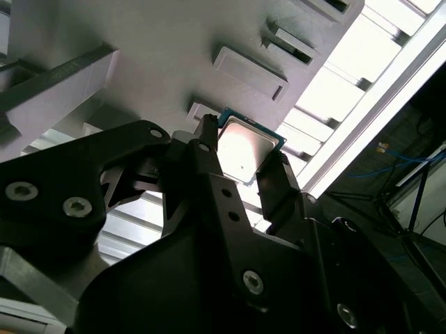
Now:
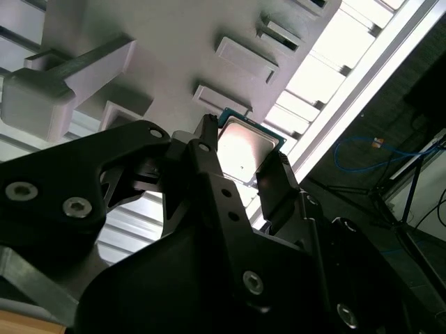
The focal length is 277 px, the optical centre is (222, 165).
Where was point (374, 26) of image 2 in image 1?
[400, 33]
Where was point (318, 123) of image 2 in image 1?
[331, 142]
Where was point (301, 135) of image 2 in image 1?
[311, 156]
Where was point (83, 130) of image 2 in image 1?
hidden
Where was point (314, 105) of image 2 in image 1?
[327, 123]
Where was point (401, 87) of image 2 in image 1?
hidden
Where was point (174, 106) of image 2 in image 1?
[165, 125]
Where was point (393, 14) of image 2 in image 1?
[424, 20]
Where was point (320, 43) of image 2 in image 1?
[337, 53]
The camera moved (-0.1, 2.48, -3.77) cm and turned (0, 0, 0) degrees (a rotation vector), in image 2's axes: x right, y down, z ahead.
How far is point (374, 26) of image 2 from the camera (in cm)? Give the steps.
In image 1: (400, 33)
Lens distortion: small
Corrected for the turn = (400, 33) rotated by (0, 0, 0) degrees = (400, 33)
Disparity in x = 400 - 374 = 26 px
Pixels from centre = 400 - 222 = 178 px
Depth = (focal length * move right - pixels from centre * move ahead) / disparity = (277 * (-0.1) - 178 * (-3.77)) / 26 = (-27.7 - (-671.06)) / 26 = 643.36 / 26 = 24.7 cm
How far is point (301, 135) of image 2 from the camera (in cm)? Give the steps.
In image 1: (311, 156)
Lens distortion: small
Corrected for the turn = (311, 156) rotated by (0, 0, 0) degrees = (311, 156)
Disparity in y = 156 - 135 = 21 px
Pixels from centre = 156 - 165 = -9 px
Depth = (focal length * move down - pixels from centre * move ahead) / disparity = (277 * 2.48 - (-9) * (-3.77)) / 21 = (686.96 - 33.93) / 21 = 653.03 / 21 = 31.1 cm
